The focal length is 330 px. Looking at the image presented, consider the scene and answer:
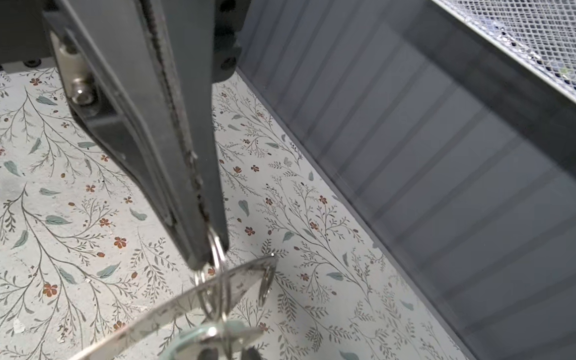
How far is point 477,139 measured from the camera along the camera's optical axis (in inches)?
22.37

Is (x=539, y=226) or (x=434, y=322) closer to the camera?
(x=539, y=226)

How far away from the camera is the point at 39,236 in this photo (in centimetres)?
36.6

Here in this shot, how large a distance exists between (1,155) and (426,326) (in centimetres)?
69.0

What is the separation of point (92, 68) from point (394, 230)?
0.67 meters

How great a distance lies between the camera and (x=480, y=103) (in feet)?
1.83

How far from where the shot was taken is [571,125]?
49.8cm

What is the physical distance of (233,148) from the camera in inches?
25.55

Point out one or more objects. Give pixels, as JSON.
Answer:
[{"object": "whitish-headed key", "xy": [210, 334]}]

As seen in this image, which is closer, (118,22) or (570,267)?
(118,22)

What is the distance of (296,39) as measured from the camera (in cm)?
76.6

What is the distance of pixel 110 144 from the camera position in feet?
0.35

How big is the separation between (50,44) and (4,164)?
0.44 m

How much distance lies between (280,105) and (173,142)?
773 mm

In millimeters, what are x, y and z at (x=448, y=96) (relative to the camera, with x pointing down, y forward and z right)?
(-126, 584, 248)

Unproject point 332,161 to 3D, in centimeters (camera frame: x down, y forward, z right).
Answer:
(-3.8, 75.8, 9.0)

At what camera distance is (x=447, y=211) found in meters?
0.62

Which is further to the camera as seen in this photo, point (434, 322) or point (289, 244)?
point (434, 322)
